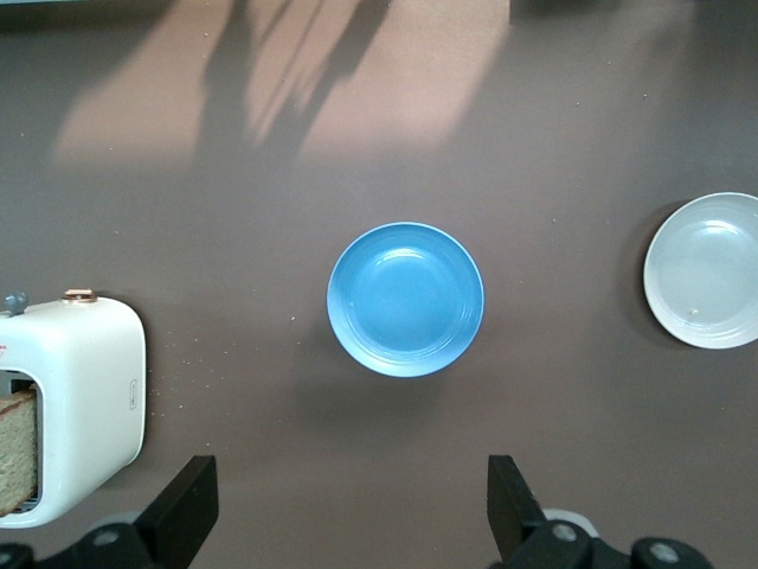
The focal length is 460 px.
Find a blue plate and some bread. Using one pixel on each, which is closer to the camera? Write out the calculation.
Blue plate: pixel (406, 291), depth ≈ 60.0 cm
Bread: pixel (17, 406), depth ≈ 44.2 cm
Comparison: 44.2 < 60.0
Closer to the camera: bread
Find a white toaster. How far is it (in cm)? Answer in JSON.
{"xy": [77, 346], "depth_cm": 47.8}
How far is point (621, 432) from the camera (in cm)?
62.4
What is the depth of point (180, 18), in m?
0.575
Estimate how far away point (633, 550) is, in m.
0.098
